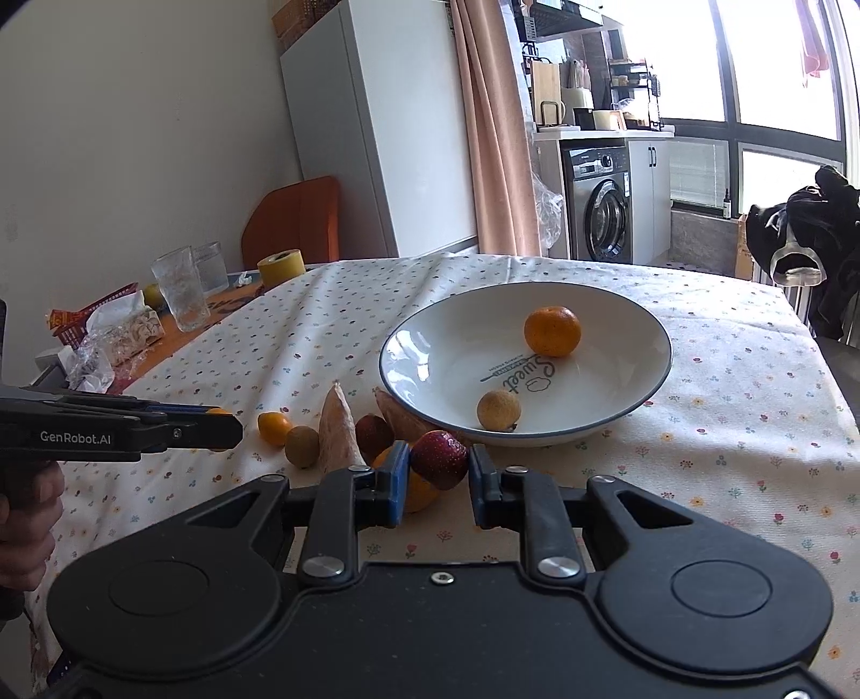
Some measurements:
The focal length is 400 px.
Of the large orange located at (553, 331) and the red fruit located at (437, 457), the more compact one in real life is the red fruit.
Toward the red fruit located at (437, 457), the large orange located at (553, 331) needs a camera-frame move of 85 mm left, 50 mm down and 170 mm back.
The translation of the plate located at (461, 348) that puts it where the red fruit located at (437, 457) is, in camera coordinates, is 18 mm left, 38 mm down and 214 mm back.
